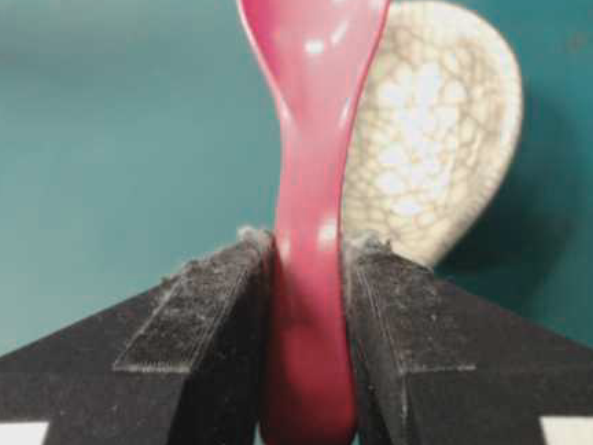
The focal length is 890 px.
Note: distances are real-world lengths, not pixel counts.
Q: distance between the spot at pixel <357, 39> and the spot at pixel <0, 352>?
14.9 cm
depth of the spot at pixel <114, 239>
27.2 cm
Work out how far the spot at pixel <310, 166> is from the camera's viewpoint.
16.5 cm
In the actual world, the spot at pixel <549, 245> is how far from the spot at pixel <114, 239>?
12.8 cm
